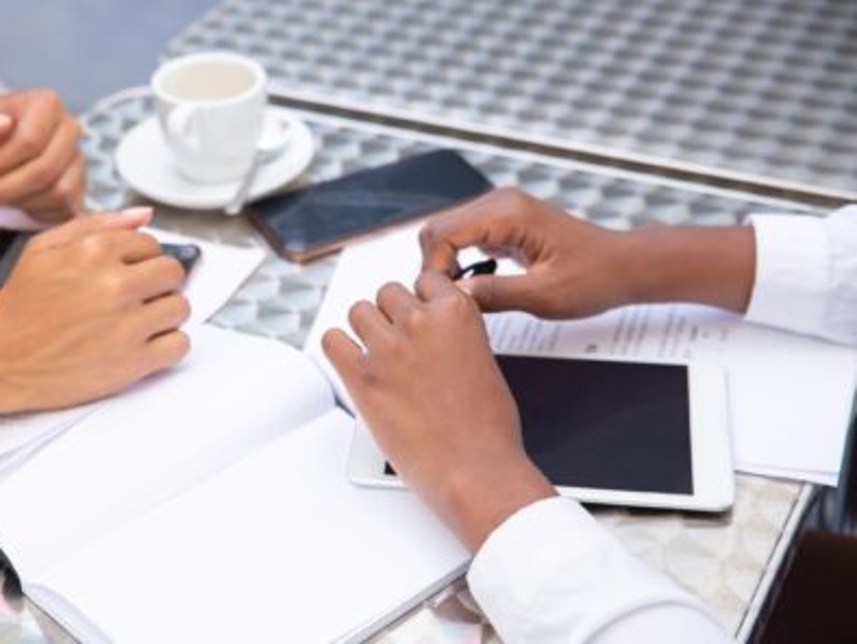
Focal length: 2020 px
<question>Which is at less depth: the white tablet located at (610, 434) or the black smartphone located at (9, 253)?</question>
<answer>white tablet</answer>
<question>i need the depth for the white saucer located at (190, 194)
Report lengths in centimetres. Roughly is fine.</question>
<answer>131</answer>
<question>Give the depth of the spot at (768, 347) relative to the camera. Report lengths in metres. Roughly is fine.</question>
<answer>1.16</answer>
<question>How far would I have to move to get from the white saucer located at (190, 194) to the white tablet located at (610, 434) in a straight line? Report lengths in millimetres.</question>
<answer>357</answer>
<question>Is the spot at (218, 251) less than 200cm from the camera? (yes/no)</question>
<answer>yes</answer>
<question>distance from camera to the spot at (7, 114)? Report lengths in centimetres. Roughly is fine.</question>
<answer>133</answer>
